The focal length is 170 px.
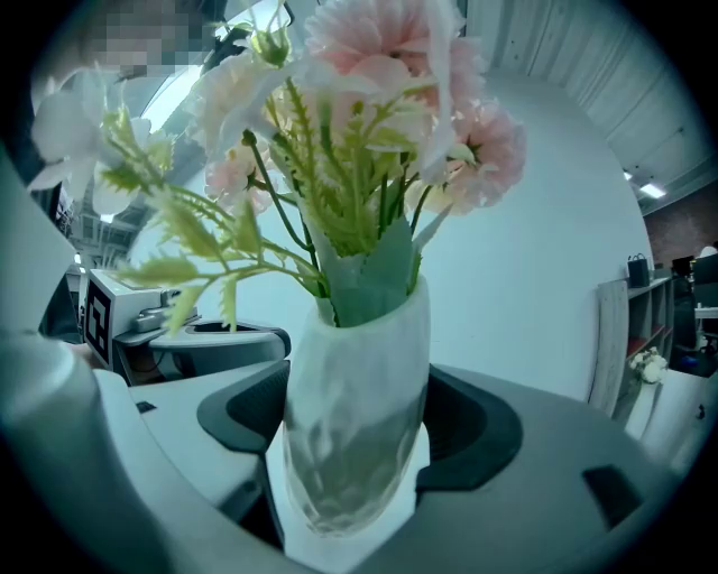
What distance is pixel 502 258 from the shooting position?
41.5 centimetres

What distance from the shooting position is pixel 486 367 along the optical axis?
402 mm

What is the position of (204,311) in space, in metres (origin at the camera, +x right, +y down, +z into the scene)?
(-0.756, 0.128, 0.653)

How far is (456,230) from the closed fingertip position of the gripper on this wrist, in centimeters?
50.5

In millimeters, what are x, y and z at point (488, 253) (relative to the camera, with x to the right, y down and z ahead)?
(382, -92, 427)

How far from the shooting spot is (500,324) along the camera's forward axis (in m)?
0.403

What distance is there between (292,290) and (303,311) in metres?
0.081

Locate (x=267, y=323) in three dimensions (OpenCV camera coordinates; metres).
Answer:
(-0.334, 0.140, 0.563)

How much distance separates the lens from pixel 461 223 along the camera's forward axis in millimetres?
452

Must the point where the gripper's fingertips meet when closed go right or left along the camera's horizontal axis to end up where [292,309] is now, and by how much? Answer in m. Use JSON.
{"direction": "left", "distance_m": 0.218}

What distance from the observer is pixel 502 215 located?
0.421 meters

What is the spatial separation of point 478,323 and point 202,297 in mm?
1146

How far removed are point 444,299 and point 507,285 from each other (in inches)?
8.03

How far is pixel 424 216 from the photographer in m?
0.480

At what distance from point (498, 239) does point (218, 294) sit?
3.569ft

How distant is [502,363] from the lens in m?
0.389

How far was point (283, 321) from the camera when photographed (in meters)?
0.549

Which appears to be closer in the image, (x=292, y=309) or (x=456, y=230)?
(x=456, y=230)

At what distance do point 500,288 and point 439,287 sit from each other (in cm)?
19.2

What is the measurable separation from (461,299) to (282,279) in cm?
58.0

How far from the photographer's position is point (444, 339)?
442 mm
